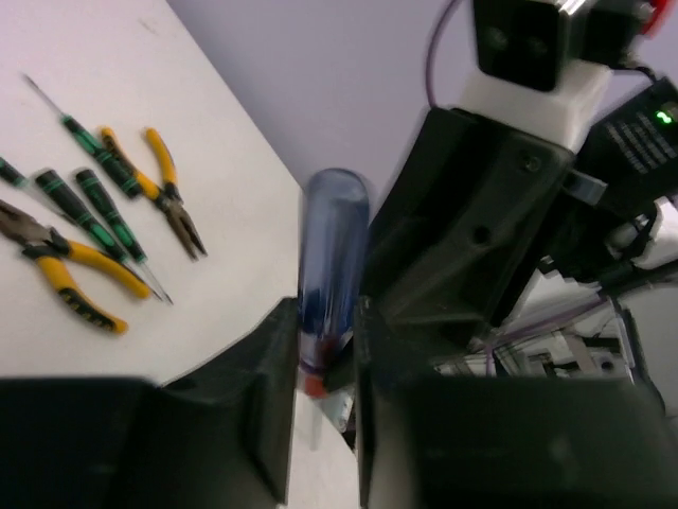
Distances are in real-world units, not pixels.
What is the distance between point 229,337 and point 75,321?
0.158 meters

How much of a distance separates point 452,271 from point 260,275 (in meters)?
0.410

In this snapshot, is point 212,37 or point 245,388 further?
point 212,37

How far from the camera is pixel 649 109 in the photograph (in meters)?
0.196

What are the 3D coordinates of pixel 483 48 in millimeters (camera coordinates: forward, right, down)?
(170, 59, -88)

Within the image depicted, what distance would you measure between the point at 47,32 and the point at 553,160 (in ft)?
1.677

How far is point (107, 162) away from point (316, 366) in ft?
1.181

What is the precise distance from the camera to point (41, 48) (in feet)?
1.345

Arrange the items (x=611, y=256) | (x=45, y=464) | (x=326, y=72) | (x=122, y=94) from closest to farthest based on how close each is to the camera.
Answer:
(x=45, y=464)
(x=611, y=256)
(x=122, y=94)
(x=326, y=72)

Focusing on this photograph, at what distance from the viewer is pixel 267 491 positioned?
9.3 cm

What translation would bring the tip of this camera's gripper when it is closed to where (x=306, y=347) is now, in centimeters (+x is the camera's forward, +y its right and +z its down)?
(-0.6, -0.6, 1.4)

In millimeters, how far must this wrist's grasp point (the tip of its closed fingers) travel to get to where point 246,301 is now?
364

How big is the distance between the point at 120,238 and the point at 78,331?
3.89 inches

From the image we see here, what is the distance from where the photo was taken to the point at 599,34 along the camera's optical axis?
0.474ft

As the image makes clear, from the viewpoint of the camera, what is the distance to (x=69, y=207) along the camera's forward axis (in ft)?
1.139

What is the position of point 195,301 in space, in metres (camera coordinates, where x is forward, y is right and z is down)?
(0.431, -0.153, 0.043)

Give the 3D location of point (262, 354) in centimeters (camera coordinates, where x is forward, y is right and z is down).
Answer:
(9.3, -1.8, 2.1)

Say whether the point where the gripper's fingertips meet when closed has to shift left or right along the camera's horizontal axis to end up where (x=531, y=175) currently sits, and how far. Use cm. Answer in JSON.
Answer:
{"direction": "right", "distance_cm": 7.6}

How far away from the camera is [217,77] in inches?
26.77

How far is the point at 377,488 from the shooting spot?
0.240 ft

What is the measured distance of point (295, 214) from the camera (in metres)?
0.695

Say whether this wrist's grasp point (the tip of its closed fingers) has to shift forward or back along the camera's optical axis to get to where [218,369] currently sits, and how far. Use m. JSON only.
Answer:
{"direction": "back", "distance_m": 0.066}

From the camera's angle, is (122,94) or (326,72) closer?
(122,94)

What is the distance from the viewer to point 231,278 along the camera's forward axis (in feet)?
1.615

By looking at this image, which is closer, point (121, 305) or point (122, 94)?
point (121, 305)

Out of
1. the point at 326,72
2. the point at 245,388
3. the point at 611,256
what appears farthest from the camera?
the point at 326,72

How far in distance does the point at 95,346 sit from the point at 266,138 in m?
0.529
